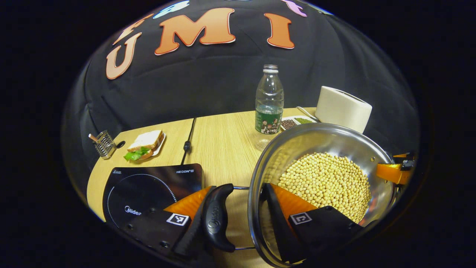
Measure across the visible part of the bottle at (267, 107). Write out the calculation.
Physical span ~ 5.8 cm
Opposite edges: (255, 107), (283, 107)
Span in the image = 283 - 255 = 28 px
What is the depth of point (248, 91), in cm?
47.2
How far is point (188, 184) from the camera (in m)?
0.165
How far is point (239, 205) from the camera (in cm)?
18.0
